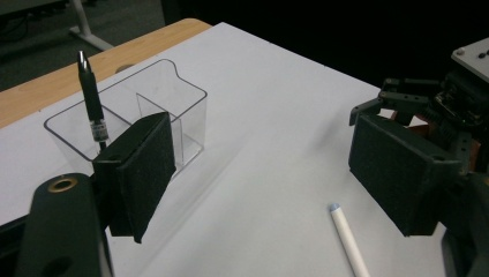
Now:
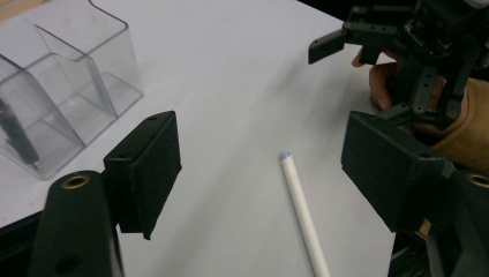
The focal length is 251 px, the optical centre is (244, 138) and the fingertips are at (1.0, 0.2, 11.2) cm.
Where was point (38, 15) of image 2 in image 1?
[135, 83]
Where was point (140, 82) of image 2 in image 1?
[203, 137]
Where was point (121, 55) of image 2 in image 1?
[197, 117]
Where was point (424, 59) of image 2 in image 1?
[458, 126]
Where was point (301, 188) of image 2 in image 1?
[353, 239]
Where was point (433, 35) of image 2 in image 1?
[463, 106]
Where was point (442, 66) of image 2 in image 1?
[475, 132]
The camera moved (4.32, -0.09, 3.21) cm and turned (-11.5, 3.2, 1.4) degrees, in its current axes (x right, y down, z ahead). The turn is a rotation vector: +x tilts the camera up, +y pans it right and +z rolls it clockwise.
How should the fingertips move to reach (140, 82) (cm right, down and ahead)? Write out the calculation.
Match in image 1: (203, 137)
Lens distortion: small
Corrected for the turn = (203, 137) rotated by (11.5, -3.2, -1.4) degrees = (187, 87)
Parallax in x = 187 - 140 = 47 px
Pixels from centre = 187 - 244 = -57 px
Depth = (focal length · move right - pixels from centre · move ahead) / parallax = (251 · 4.32 - (-57) · 3.21) / 47 = (1084.32 - (-182.97)) / 47 = 1267.29 / 47 = 27.0 cm
Right of the camera = (x - centre x) · depth / focal length = (140 - 244) · 27.0 / 251 = -11.2 cm
Down from the camera = (y - centre y) · depth / focal length = (82 - 138) · 27.0 / 251 = -6.0 cm
Offset = (right, down, depth) - fingertips = (-11.2, -6.0, 27.0) - (1.0, 0.2, 11.2) = (-12.2, -6.2, 15.8) cm
Would closing now pinch that exact spot? no
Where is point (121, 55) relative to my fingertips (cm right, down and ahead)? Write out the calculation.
Match in image 1: (197, 117)
Lens distortion: small
Corrected for the turn = (197, 117) rotated by (11.5, -3.2, -1.4) degrees = (179, 65)
Parallax in x = 179 - 121 = 58 px
Pixels from centre = 179 - 244 = -65 px
Depth = (focal length · move right - pixels from centre · move ahead) / parallax = (251 · 4.32 - (-65) · 3.21) / 58 = (1084.32 - (-208.65)) / 58 = 1292.97 / 58 = 22.3 cm
Right of the camera = (x - centre x) · depth / focal length = (121 - 244) · 22.3 / 251 = -10.9 cm
Down from the camera = (y - centre y) · depth / focal length = (55 - 138) · 22.3 / 251 = -7.4 cm
Offset = (right, down, depth) - fingertips = (-10.9, -7.4, 22.3) - (1.0, 0.2, 11.2) = (-11.9, -7.6, 11.1) cm
Would closing now pinch that exact spot? no
